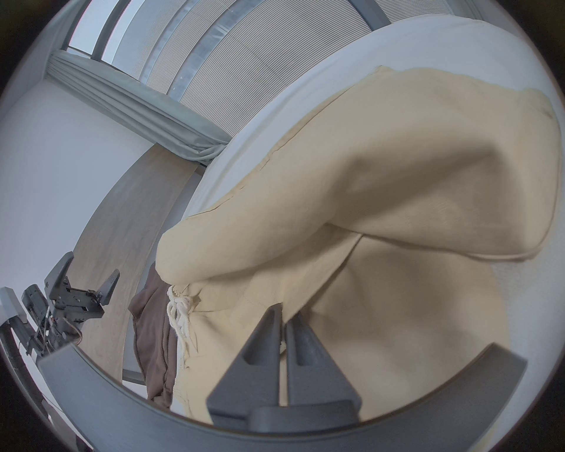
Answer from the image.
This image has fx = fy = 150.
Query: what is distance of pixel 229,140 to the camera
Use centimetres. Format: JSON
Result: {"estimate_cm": 102}
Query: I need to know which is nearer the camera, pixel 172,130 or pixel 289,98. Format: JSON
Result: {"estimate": "pixel 289,98"}
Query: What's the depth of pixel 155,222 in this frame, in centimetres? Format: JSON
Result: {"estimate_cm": 72}
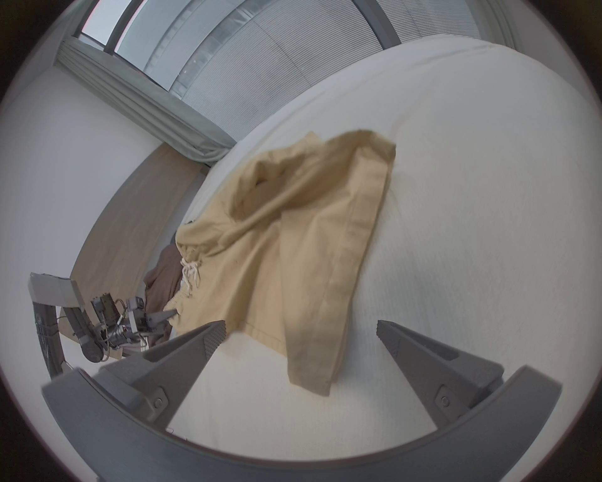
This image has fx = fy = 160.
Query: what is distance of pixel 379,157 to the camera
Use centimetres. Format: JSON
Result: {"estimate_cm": 14}
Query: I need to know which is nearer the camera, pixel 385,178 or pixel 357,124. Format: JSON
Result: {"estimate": "pixel 385,178"}
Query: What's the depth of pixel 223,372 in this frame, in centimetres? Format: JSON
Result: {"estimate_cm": 16}
